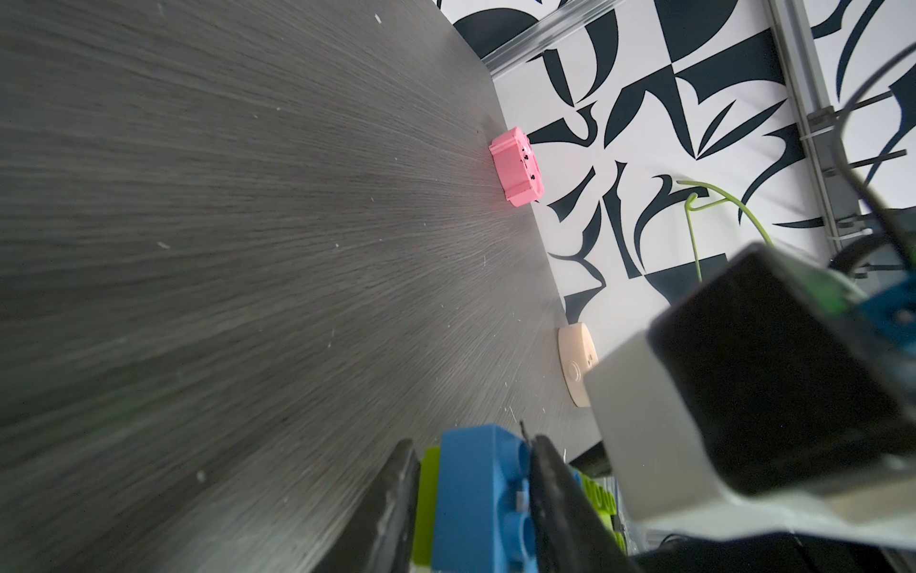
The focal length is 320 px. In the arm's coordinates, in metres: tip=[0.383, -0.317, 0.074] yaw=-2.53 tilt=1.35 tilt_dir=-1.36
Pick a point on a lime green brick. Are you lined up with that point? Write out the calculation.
Lime green brick: at (425, 505)
Spot straight below the gripper: (327, 473)
Offset right in the image ≈ -0.012 m (measured in the arm's xy plane; from this camera angle, the point appears right of the landing spot)
Offset up in the image ≈ -0.011 m
Image right, in the arm's axes = (cos(yaw), sin(yaw)) = (cos(-2.53), sin(-2.53)) = (-0.819, -0.574)
Image up, in the arm's axes = (-sin(yaw), cos(yaw)) = (0.574, -0.819)
Move = offset right × image right + offset up × image up = -0.012 × (-0.819, -0.574) + (-0.011) × (0.574, -0.819) = (0.004, 0.016) m
New position = tip + move = (0.383, -0.317) + (0.004, 0.016) = (0.387, -0.301) m
Length of the move = √(0.004² + 0.016²) = 0.016 m
Lined up (within 0.02 m)? 0.016 < 0.02, so yes
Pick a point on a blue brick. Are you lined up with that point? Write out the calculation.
Blue brick: at (475, 516)
Spot straight below the gripper: (327, 473)
Offset right in the image ≈ -0.013 m (measured in the arm's xy plane; from this camera angle, the point appears right of the landing spot)
Offset up in the image ≈ -0.014 m
Image right, in the arm's axes = (cos(yaw), sin(yaw)) = (cos(-2.53), sin(-2.53)) = (-0.819, -0.574)
Image up, in the arm's axes = (-sin(yaw), cos(yaw)) = (0.574, -0.819)
Move = offset right × image right + offset up × image up = -0.013 × (-0.819, -0.574) + (-0.014) × (0.574, -0.819) = (0.003, 0.019) m
New position = tip + move = (0.383, -0.317) + (0.003, 0.019) = (0.386, -0.298) m
Length of the move = √(0.003² + 0.019²) = 0.019 m
Lined up (within 0.02 m)? 0.019 < 0.02, so yes
